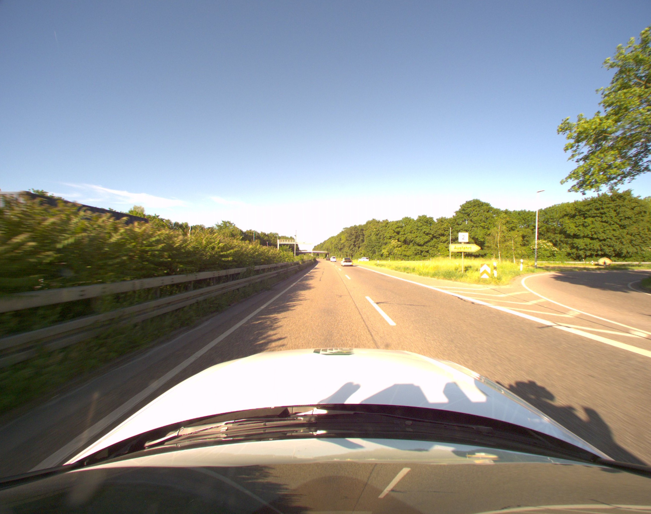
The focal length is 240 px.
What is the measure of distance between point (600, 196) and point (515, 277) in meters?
61.5

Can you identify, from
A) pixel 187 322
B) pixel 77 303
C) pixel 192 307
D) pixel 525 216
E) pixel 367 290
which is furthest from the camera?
pixel 525 216

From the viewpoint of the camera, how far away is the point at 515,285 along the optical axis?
41.0 feet

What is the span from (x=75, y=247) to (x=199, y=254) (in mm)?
2841

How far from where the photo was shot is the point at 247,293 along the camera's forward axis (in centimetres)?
925

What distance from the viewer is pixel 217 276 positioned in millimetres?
7744

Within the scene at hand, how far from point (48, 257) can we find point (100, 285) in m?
0.95

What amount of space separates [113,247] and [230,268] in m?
4.25

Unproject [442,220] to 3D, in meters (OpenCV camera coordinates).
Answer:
(33.89, -10.35, 73.23)

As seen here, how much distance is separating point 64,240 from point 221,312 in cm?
380

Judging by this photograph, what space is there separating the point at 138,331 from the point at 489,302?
9.49 meters

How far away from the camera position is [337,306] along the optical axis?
7.71 metres

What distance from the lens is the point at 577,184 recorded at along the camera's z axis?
1543cm

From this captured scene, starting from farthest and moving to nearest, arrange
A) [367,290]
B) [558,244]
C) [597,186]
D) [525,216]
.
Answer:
[525,216] > [558,244] > [597,186] > [367,290]

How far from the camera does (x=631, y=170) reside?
15.9 meters

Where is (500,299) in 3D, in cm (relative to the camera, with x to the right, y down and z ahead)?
(606, 155, 868)

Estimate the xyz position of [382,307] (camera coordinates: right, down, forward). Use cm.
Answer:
(161, 157, 744)

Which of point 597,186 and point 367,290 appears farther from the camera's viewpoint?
point 597,186

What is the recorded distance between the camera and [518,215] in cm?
6756

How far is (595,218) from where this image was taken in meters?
50.0

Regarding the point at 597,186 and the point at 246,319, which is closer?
the point at 246,319

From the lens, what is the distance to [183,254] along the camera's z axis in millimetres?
6549

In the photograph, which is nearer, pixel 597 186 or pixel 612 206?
pixel 597 186
